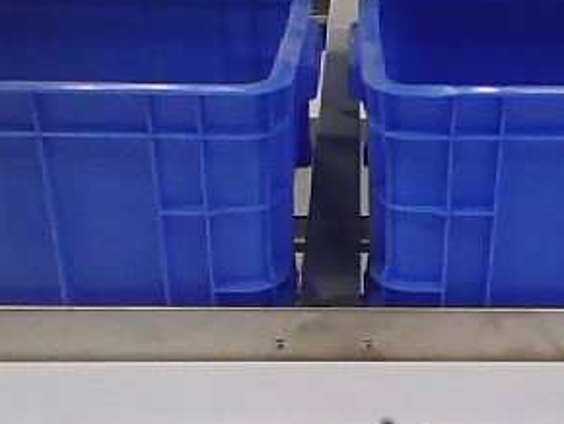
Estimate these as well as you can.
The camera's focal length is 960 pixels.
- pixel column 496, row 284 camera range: 59.3 cm
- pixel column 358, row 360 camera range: 60.7 cm
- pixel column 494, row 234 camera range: 57.5 cm
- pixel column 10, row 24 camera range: 85.5 cm
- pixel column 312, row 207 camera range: 73.4 cm
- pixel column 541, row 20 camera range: 81.9 cm
